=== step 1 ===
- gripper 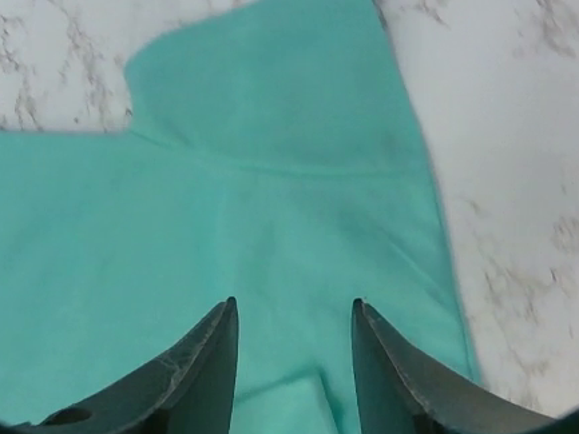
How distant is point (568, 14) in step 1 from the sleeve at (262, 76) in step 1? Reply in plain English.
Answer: In the real scene, the sleeve at (262, 76) in step 1 and point (568, 14) in step 1 are separated by 17.9 centimetres, point to point.
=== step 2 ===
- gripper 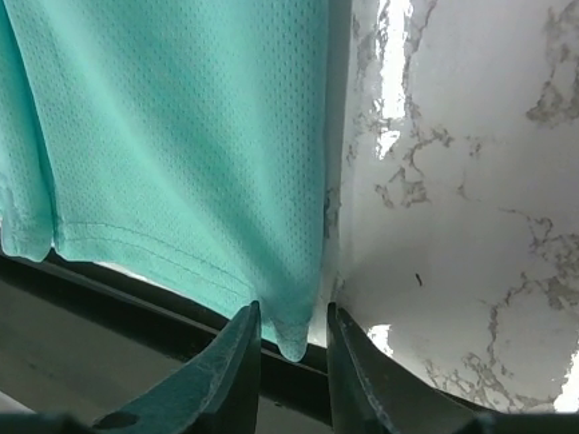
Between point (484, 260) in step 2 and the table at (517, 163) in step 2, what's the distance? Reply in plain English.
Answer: The distance separating point (484, 260) in step 2 and the table at (517, 163) in step 2 is roughly 2.5 centimetres.
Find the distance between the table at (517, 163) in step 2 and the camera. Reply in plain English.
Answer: From the look of it, the table at (517, 163) in step 2 is 10.1 centimetres from the camera.
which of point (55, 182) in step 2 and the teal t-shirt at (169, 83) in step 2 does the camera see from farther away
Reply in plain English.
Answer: When point (55, 182) in step 2 and the teal t-shirt at (169, 83) in step 2 are compared by camera distance, the farther is point (55, 182) in step 2.
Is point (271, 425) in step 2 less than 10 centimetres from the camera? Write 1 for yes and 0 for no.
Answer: 0
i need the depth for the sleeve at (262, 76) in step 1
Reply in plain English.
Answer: The sleeve at (262, 76) in step 1 lies at roughly 32.6 centimetres from the camera.
